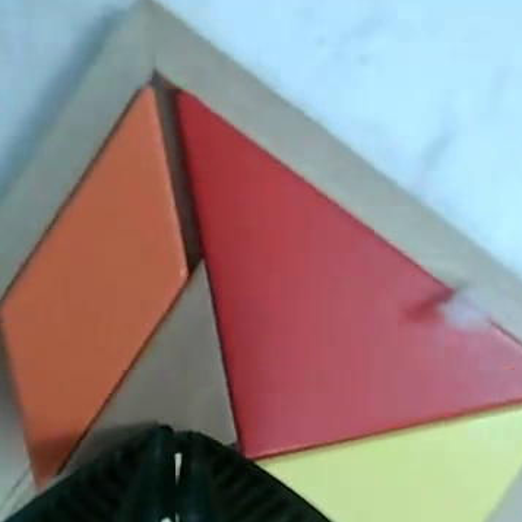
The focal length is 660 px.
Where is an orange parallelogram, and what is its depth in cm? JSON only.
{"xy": [101, 288], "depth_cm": 11.4}
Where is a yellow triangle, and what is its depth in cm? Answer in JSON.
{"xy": [421, 486], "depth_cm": 12.6}
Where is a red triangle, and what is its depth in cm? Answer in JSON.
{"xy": [334, 319], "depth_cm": 11.9}
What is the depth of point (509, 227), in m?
0.13
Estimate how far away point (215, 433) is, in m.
0.12
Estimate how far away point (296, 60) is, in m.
0.12
